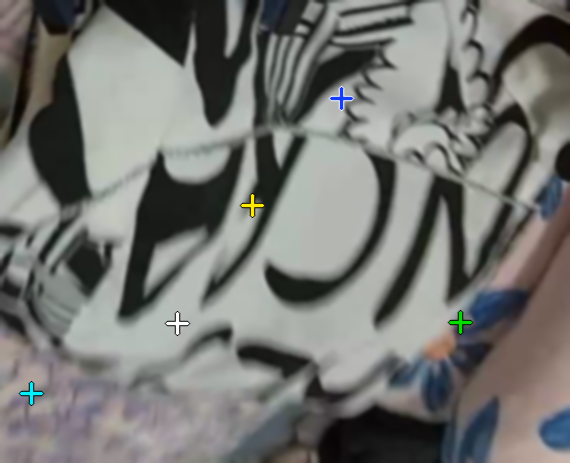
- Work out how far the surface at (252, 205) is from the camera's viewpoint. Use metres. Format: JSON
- {"estimate_m": 0.205}
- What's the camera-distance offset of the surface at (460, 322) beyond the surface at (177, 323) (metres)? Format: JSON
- {"estimate_m": 0.414}
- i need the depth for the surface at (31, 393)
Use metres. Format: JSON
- {"estimate_m": 0.455}
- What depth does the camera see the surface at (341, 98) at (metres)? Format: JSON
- {"estimate_m": 0.190}
